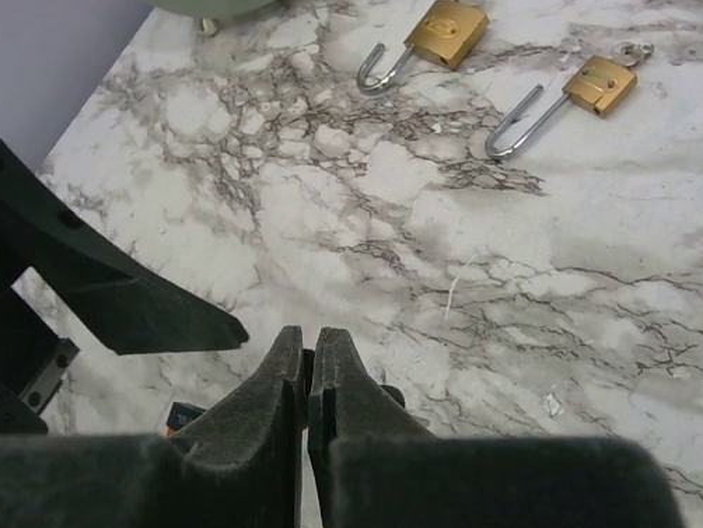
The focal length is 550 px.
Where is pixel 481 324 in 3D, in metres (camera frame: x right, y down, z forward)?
(0.069, 0.032, 0.295)

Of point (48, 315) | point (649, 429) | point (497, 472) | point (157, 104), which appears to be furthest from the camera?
point (157, 104)

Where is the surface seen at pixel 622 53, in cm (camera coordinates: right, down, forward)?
(15.5, -12.0, 31.8)

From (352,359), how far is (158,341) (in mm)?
133

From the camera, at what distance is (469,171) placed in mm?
340

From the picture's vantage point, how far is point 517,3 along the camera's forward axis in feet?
1.25

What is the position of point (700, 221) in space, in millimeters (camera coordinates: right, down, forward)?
(167, -20, 264)

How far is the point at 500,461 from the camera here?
0.03 metres

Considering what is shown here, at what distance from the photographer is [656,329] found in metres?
0.25

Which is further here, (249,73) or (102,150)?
(102,150)

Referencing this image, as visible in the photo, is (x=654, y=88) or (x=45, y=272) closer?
(x=45, y=272)

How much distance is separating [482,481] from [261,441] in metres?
0.05

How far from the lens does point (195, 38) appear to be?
22.60 inches

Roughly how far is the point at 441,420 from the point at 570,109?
0.634 ft

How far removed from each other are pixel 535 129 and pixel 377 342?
15.5 centimetres

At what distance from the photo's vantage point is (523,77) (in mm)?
351

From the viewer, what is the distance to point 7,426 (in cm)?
19.8

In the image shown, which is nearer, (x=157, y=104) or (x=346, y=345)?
(x=346, y=345)

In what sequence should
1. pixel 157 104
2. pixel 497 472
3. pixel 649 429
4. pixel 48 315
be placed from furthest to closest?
pixel 157 104 → pixel 48 315 → pixel 649 429 → pixel 497 472

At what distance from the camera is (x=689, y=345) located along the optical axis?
24.5cm

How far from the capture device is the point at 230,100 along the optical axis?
0.49m

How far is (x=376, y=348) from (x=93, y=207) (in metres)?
0.36

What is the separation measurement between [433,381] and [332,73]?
0.27 m
